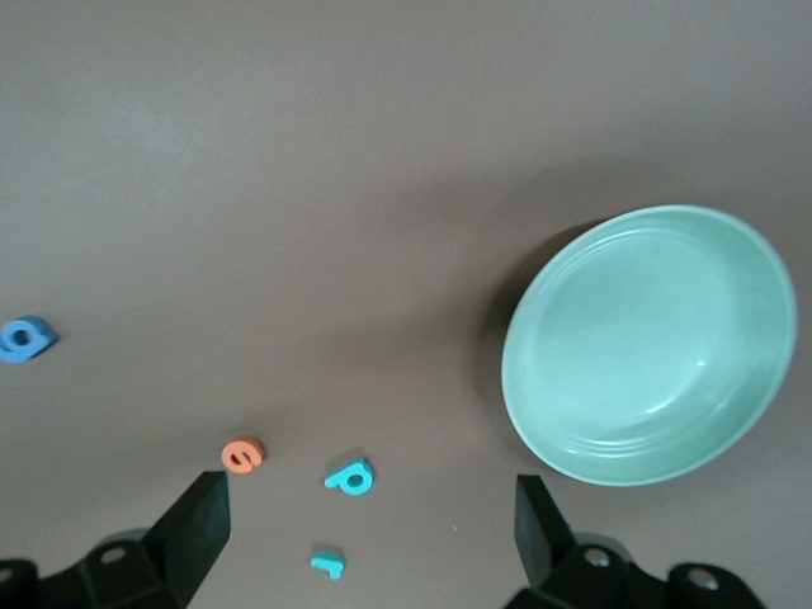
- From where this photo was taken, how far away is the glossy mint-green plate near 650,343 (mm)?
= 342
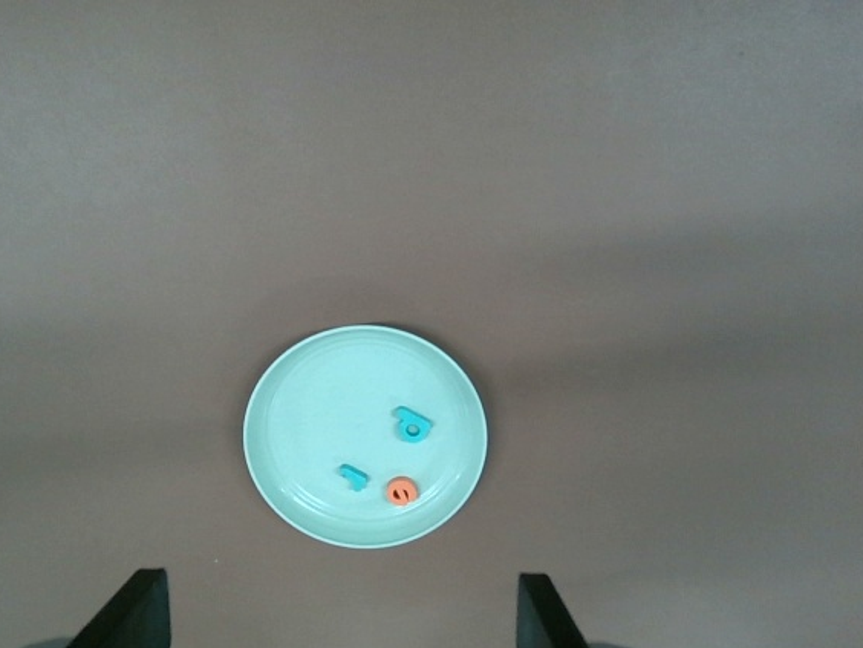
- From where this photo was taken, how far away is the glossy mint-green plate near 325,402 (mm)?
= 493
